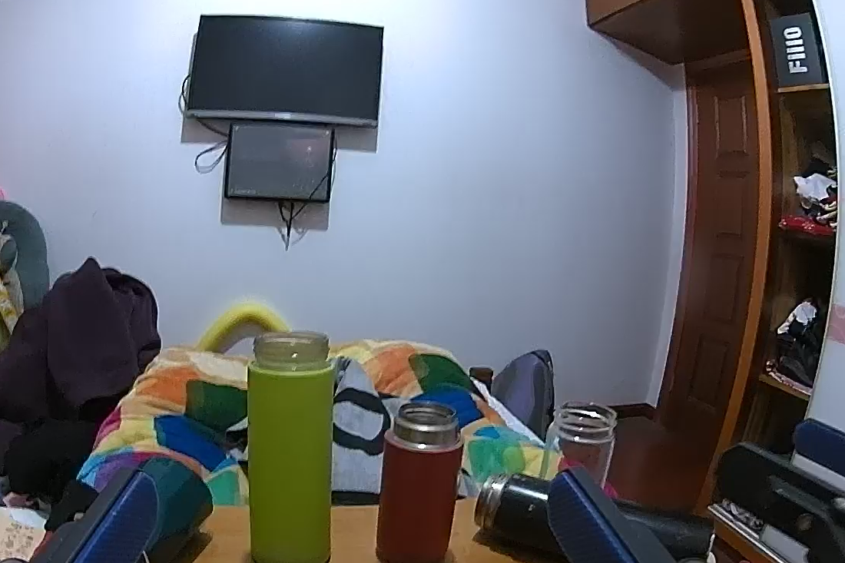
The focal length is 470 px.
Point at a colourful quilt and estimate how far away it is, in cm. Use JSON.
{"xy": [184, 410], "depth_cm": 82.9}
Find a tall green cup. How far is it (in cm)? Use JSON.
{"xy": [291, 382], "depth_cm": 30.7}
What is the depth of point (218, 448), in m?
0.80
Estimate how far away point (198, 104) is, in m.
1.57
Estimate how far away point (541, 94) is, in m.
1.85
